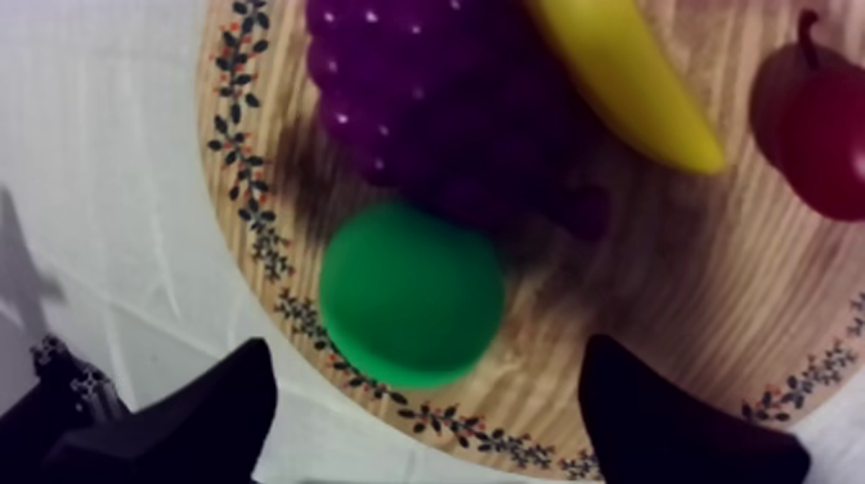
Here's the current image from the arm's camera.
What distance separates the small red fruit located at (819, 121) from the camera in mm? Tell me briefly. The small red fruit located at (819, 121) sits about 107 mm away.
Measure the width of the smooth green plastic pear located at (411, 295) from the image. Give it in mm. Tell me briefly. About 61 mm across.
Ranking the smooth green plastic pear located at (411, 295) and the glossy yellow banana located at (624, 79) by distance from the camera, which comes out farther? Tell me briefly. It's the smooth green plastic pear.
